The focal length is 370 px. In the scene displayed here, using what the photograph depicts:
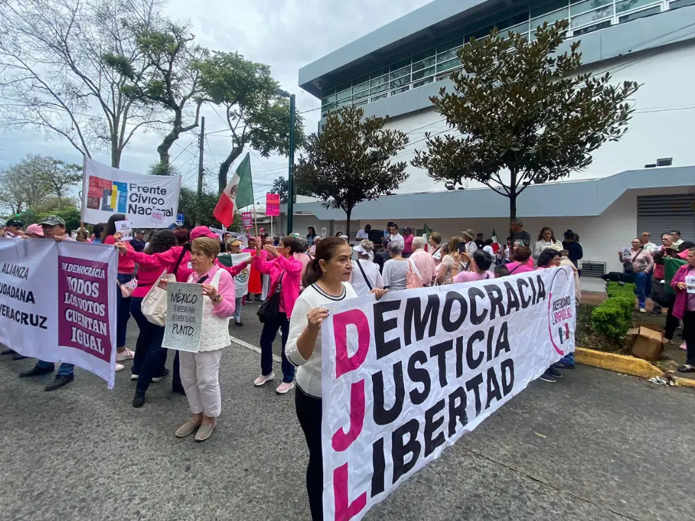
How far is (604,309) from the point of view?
18.4 ft

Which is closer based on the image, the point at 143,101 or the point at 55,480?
the point at 55,480

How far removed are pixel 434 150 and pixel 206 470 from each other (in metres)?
8.42

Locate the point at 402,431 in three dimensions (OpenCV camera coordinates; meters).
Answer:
(0.33, 1.03, 2.23)

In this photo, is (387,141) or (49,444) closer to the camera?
(49,444)

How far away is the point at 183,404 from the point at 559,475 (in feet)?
11.1

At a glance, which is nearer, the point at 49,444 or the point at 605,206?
the point at 49,444

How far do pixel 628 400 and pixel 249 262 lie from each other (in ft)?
14.9

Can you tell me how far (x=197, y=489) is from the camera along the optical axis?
8.24 ft

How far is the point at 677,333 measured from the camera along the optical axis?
687 centimetres

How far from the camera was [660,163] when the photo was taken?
11.6 meters

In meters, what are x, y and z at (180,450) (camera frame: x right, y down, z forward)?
(-1.34, 1.53, 2.96)

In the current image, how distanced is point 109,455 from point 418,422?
7.88 ft

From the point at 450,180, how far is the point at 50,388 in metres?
8.75

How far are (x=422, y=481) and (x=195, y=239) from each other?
2656mm

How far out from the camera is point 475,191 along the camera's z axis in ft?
46.2

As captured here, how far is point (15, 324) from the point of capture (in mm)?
4251

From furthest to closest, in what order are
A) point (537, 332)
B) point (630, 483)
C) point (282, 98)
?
point (282, 98), point (537, 332), point (630, 483)

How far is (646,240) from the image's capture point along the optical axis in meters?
9.08

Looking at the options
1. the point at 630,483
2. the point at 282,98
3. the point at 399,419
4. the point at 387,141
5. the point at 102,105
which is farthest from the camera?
the point at 282,98

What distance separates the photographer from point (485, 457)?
3.02 meters

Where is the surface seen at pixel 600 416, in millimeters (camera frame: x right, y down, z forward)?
(2551, 1577, 3814)

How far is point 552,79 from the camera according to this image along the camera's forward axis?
768 cm
